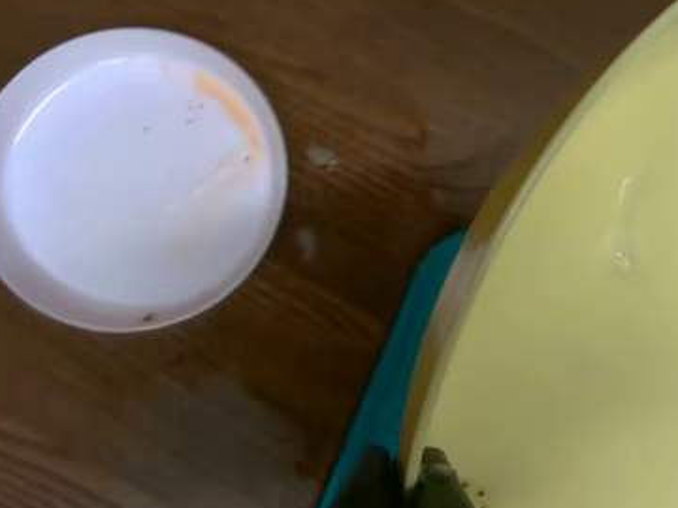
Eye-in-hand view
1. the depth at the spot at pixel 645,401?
roughly 124 mm
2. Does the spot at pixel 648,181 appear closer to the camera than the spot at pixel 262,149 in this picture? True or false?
true
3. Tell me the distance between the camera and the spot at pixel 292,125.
roughly 402 mm
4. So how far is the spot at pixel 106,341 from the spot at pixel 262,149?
roughly 153 mm
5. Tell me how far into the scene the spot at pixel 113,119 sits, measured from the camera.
roughly 402 mm
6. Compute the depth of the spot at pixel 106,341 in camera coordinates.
roughly 392 mm
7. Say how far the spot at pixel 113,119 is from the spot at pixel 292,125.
roughly 112 mm
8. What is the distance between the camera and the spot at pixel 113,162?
roughly 401 mm
